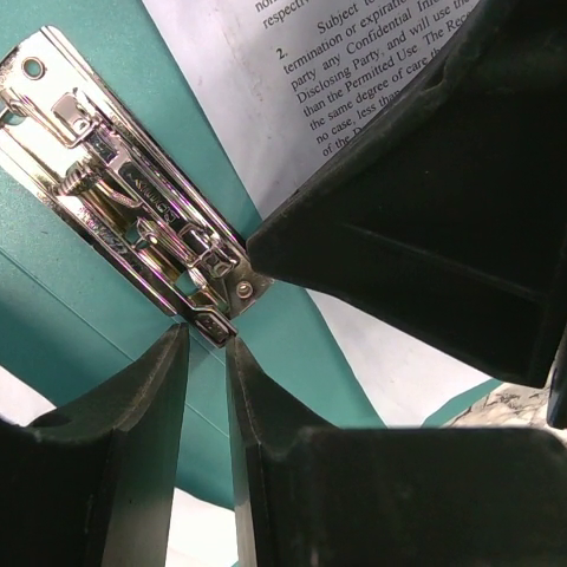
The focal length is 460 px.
Operator: Euclidean distance, fingertips → the metal clip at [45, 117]?
Robot: 0.081 meters.
